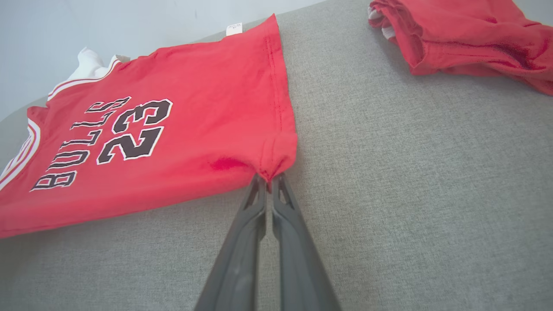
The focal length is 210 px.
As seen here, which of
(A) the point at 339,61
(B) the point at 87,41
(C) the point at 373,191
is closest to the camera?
(C) the point at 373,191

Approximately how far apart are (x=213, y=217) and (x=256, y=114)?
0.108m

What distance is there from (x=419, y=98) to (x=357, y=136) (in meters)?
0.069

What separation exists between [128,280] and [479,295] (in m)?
0.246

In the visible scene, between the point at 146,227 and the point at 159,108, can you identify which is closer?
the point at 146,227

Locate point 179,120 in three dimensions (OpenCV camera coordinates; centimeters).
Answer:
(-11.0, -5.7, 23.8)

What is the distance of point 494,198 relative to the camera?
13.8cm

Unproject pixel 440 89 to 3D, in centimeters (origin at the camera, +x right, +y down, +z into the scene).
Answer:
(14.7, -7.4, 18.9)

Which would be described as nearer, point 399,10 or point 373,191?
point 373,191

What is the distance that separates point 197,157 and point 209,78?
145 mm

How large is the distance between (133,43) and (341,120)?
0.624m

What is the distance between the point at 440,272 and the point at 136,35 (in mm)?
733

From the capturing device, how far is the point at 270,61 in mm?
257

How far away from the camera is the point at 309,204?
0.163m

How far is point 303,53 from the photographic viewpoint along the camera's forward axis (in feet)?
0.851

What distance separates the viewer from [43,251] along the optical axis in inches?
7.86

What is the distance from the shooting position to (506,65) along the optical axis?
0.160 meters

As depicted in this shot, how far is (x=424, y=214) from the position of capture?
14.4 cm

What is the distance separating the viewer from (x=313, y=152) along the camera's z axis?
18.4cm

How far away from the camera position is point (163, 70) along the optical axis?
0.316 m

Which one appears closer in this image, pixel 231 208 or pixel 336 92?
pixel 231 208

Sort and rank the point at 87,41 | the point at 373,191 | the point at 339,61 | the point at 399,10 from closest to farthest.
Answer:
the point at 373,191, the point at 399,10, the point at 339,61, the point at 87,41

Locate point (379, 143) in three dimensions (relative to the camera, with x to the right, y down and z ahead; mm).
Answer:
(84, -23, 175)
